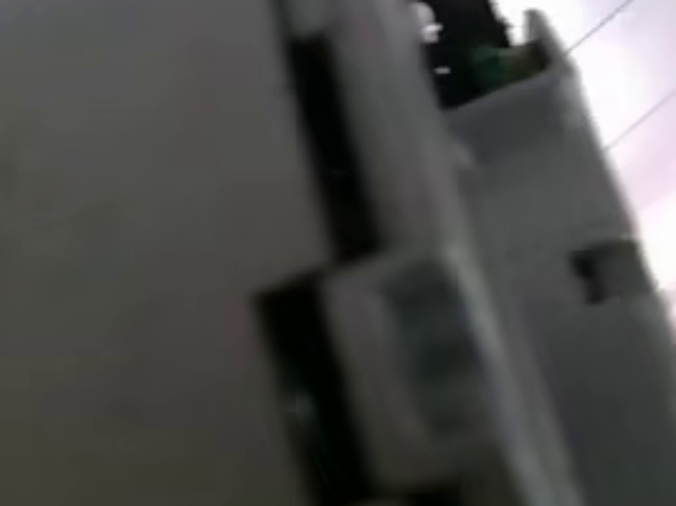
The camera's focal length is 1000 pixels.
| the spot at (543, 487) camera range | 6.3 cm |
| the spot at (479, 431) camera range | 6.2 cm |
| the spot at (148, 502) camera range | 6.2 cm |
| the spot at (181, 484) camera range | 6.2 cm |
| the spot at (424, 504) camera range | 6.2 cm |
